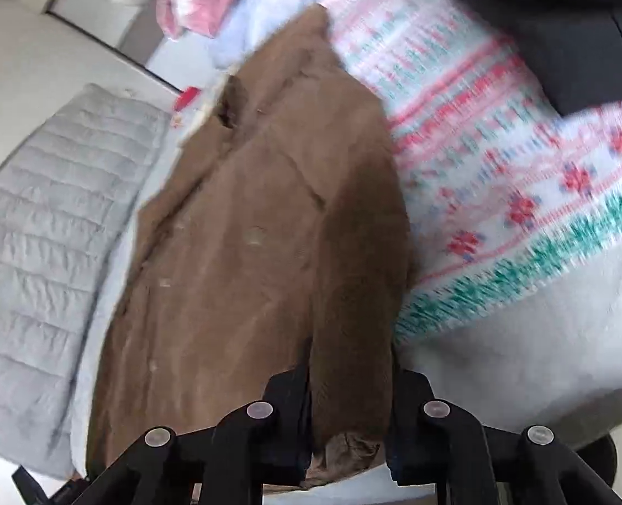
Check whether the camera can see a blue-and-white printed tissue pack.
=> No
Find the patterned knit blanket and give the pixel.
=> <541, 179>
